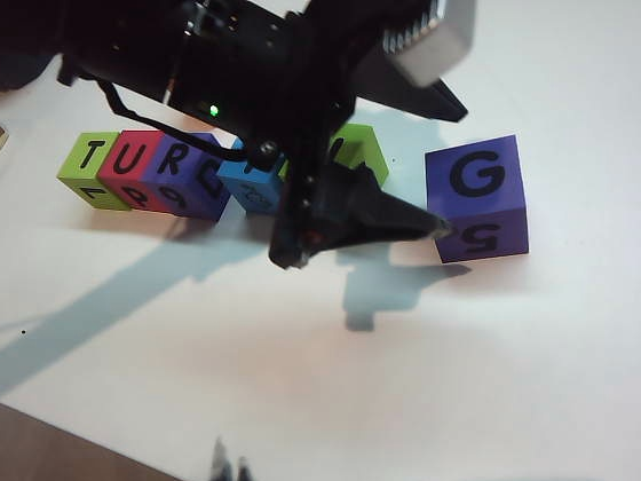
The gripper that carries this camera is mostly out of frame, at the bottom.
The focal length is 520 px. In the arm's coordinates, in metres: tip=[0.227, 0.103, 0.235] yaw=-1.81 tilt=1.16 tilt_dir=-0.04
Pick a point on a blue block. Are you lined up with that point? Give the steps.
Blue block: pixel (255, 188)
Where the gripper would land, going straight down: below the image
Error right in the image ≈ -0.089 m
Error up in the image ≈ 0.233 m
Image right, in the arm's axes = (cos(yaw), sin(yaw)) = (cos(-1.81), sin(-1.81)) = (-0.237, -0.972)
Image up, in the arm's axes = (-sin(yaw), cos(yaw)) = (0.972, -0.237)
Move = error right × image right + error up × image up = -0.089 × (-0.237, -0.972) + 0.233 × (0.972, -0.237) = (0.248, 0.031) m
New position = tip + move = (0.227, 0.103) + (0.248, 0.031) = (0.475, 0.134) m
Length of the move = √(0.248² + 0.031²) = 0.250 m
Lined up (within 0.02 m)? 0.250 ≥ 0.02, so no
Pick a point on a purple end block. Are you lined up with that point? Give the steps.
Purple end block: pixel (181, 178)
Where the gripper would land, going straight down: below the image
Error right in the image ≈ -0.147 m
Error up in the image ≈ 0.253 m
Image right, in the arm's axes = (cos(yaw), sin(yaw)) = (cos(-1.81), sin(-1.81)) = (-0.237, -0.972)
Image up, in the arm's axes = (-sin(yaw), cos(yaw)) = (0.972, -0.237)
Move = error right × image right + error up × image up = -0.147 × (-0.237, -0.972) + 0.253 × (0.972, -0.237) = (0.281, 0.083) m
New position = tip + move = (0.227, 0.103) + (0.281, 0.083) = (0.508, 0.186) m
Length of the move = √(0.281² + 0.083²) = 0.293 m
Lined up (within 0.02 m)? 0.293 ≥ 0.02, so no
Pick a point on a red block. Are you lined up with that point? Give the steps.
Red block: pixel (131, 155)
Where the gripper would land, going straight down: below the image
Error right in the image ≈ -0.202 m
Error up in the image ≈ 0.296 m
Image right, in the arm's axes = (cos(yaw), sin(yaw)) = (cos(-1.81), sin(-1.81)) = (-0.237, -0.972)
Image up, in the arm's axes = (-sin(yaw), cos(yaw)) = (0.972, -0.237)
Move = error right × image right + error up × image up = -0.202 × (-0.237, -0.972) + 0.296 × (0.972, -0.237) = (0.336, 0.126) m
New position = tip + move = (0.227, 0.103) + (0.336, 0.126) = (0.563, 0.229) m
Length of the move = √(0.336² + 0.126²) = 0.359 m
Lined up (within 0.02 m)? 0.359 ≥ 0.02, so no
